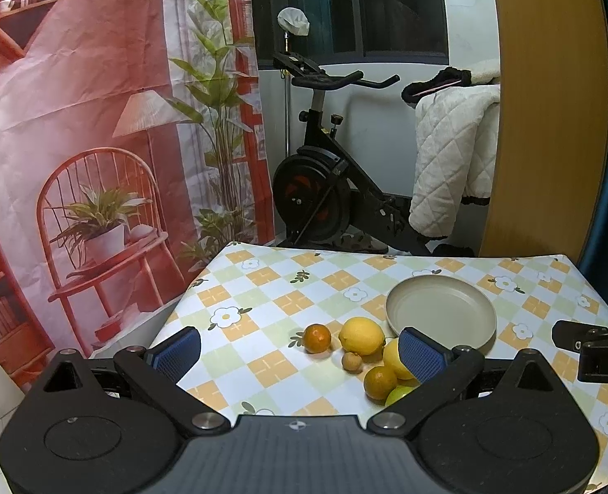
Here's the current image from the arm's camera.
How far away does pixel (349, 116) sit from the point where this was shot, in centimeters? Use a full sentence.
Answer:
The camera is separated from pixel (349, 116) by 149.9 centimeters.
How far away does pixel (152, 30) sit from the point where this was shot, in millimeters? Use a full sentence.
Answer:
The depth of pixel (152, 30) is 683 millimeters.
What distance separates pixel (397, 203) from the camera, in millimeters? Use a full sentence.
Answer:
Measured from the camera, pixel (397, 203) is 1180 millimeters away.
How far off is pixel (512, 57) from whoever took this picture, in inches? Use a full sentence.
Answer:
Pixel (512, 57) has a depth from the camera of 20.0 inches.
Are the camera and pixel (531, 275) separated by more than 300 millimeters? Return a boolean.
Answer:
true
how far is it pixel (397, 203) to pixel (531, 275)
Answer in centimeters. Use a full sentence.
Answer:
Measured in 3D, the distance from pixel (397, 203) to pixel (531, 275) is 68.7 centimeters.
